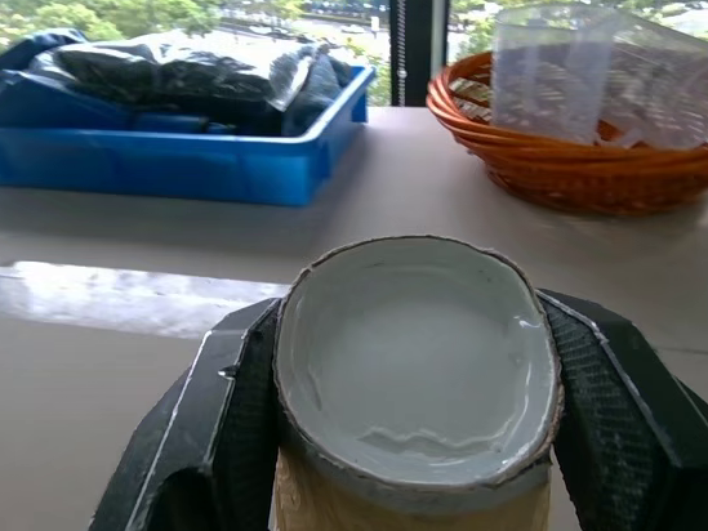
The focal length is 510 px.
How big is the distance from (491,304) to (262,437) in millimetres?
44

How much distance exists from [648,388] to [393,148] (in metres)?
0.431

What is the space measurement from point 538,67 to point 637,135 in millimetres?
83

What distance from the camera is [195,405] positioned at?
0.066 m

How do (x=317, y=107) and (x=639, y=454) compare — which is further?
(x=317, y=107)

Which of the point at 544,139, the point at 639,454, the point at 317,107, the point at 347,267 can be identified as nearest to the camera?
the point at 639,454

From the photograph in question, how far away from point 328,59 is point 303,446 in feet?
1.597

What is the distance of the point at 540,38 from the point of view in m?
0.336

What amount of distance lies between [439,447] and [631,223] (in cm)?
30.6

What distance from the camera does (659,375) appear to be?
66 mm

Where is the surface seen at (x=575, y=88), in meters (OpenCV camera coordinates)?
(0.148, -0.119, 0.337)

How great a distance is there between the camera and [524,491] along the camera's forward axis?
7.2 cm

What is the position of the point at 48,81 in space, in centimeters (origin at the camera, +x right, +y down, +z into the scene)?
(-25.8, -15.6, 42.8)

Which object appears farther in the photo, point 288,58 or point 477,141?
point 288,58

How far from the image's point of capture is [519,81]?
353 mm

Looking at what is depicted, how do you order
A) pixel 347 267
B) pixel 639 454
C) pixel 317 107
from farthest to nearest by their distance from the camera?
pixel 317 107
pixel 347 267
pixel 639 454

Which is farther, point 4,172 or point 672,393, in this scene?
point 4,172

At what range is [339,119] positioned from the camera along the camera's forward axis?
419 millimetres

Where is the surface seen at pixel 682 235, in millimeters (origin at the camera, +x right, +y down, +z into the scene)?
(202, -19, 310)

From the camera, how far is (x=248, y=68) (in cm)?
42.1

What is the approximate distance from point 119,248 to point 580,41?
0.339 m

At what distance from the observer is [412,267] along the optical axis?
0.096 meters

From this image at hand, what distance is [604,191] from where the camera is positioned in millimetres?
322
